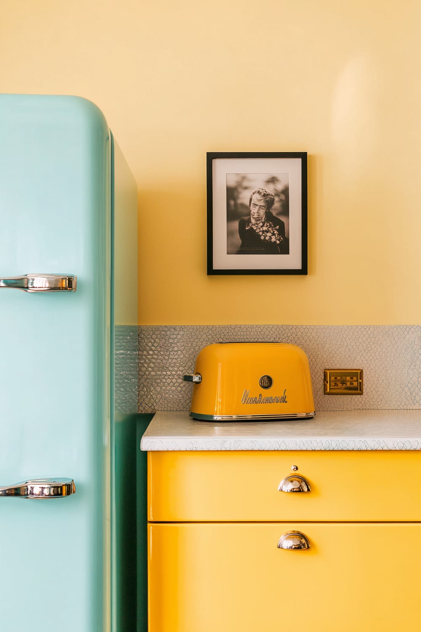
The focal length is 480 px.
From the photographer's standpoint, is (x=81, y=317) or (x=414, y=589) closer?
(x=81, y=317)

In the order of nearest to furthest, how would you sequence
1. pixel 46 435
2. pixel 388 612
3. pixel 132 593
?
pixel 46 435 → pixel 388 612 → pixel 132 593

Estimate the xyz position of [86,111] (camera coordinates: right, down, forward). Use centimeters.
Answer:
(-26, -43, 101)

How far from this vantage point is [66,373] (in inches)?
39.4

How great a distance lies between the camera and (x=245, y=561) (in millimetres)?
1183

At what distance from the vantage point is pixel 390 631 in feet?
3.89

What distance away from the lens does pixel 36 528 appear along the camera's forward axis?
991 mm

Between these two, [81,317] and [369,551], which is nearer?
[81,317]

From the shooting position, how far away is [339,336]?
5.46ft

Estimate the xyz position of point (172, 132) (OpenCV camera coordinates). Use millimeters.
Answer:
(-133, -640, 1673)

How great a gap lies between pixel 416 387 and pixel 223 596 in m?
0.95

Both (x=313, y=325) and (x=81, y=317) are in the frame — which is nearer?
(x=81, y=317)

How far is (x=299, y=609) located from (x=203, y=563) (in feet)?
0.85

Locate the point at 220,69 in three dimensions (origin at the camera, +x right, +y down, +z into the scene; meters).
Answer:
(0.03, -0.86, 1.68)

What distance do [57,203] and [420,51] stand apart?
1434 mm

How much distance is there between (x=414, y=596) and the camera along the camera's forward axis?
46.6 inches

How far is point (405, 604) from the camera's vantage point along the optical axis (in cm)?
118

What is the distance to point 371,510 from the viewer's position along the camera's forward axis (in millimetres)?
1205

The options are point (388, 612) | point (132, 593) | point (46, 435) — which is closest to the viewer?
point (46, 435)

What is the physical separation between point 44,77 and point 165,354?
1050mm

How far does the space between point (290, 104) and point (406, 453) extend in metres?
1.20

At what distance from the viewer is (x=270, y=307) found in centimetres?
167

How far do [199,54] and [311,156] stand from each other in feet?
1.73
